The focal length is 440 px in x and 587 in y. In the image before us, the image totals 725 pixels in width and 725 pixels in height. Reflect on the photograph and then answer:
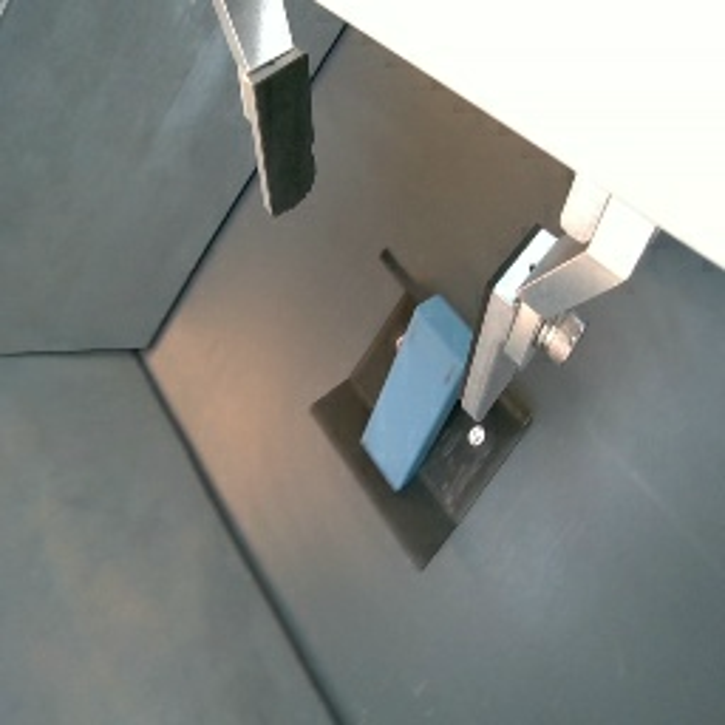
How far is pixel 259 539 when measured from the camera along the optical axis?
1.259ft

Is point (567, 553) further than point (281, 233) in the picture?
No

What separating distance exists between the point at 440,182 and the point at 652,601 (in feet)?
0.87

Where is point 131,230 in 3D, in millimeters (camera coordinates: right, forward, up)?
(-209, 412, 93)

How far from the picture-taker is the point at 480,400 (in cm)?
13.3

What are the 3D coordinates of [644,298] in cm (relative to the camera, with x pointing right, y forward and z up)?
(19.6, 29.5, 3.2)

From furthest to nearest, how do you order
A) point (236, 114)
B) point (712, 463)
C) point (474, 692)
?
point (236, 114) > point (474, 692) > point (712, 463)

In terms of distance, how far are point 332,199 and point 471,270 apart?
0.13 metres

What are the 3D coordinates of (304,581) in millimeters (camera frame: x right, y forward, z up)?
(-41, 364, -136)

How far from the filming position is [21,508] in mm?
358

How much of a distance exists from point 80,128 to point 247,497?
0.28 meters

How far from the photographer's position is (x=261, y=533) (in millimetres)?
383

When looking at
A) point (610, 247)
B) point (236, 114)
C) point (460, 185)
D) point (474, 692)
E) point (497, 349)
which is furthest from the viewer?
point (236, 114)

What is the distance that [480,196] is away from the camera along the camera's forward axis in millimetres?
343

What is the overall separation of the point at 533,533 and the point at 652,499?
0.247 feet

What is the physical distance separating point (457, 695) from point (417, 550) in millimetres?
89

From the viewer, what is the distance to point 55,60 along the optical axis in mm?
360

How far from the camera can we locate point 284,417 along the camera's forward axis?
38.7cm

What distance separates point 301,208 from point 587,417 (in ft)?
0.88

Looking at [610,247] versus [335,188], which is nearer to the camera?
[610,247]

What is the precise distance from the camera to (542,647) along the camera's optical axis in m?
0.30

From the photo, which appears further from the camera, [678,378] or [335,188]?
[335,188]

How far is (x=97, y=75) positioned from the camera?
1.214ft
